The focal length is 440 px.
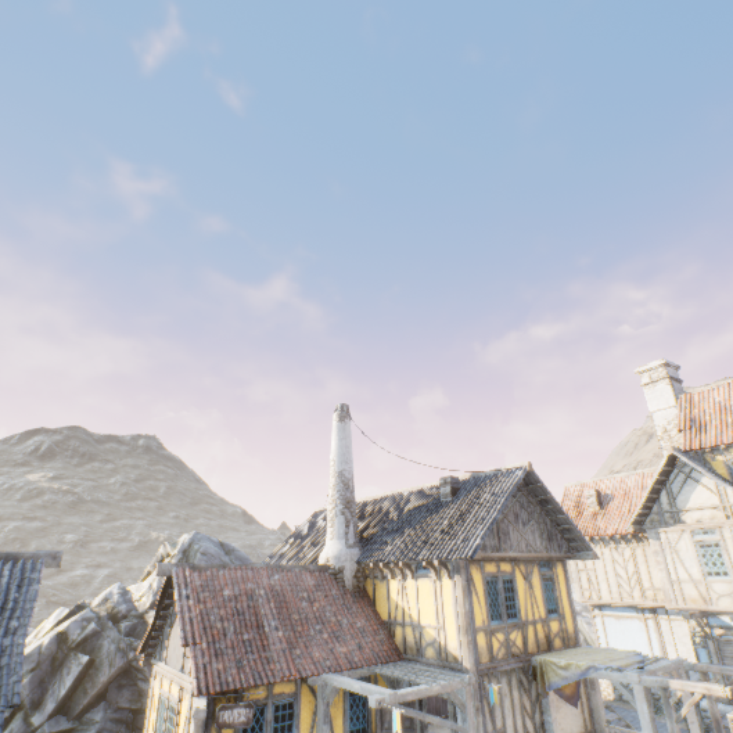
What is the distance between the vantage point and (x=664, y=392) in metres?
21.4

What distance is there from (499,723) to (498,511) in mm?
5614

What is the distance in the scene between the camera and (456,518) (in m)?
14.4

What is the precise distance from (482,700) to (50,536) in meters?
71.3

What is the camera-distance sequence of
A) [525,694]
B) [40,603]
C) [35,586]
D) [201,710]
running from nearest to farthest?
[201,710], [35,586], [525,694], [40,603]

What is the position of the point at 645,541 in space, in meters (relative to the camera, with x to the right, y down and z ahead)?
(12.36, 7.92, 19.57)

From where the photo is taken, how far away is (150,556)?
6500 centimetres

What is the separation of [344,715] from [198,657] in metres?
4.76

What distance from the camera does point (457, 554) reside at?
40.8 feet

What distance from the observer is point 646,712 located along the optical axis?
10.7m

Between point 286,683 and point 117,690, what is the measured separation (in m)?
9.19

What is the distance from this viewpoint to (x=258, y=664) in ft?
36.9

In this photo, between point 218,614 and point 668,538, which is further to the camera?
point 668,538

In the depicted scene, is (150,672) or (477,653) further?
(150,672)

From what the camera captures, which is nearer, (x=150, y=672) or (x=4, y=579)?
(x=4, y=579)

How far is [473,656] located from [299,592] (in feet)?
18.5

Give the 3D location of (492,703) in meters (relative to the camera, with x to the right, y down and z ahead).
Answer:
(3.28, 8.85, 11.12)

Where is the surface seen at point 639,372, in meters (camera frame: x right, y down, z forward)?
(13.65, 0.48, 22.57)

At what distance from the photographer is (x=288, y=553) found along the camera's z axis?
20.7 metres

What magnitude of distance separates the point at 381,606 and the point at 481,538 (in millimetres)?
4998

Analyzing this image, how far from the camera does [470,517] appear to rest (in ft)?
45.7

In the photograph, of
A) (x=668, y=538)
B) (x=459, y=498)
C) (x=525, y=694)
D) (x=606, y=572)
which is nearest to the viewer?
(x=525, y=694)

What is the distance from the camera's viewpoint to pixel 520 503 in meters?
15.3
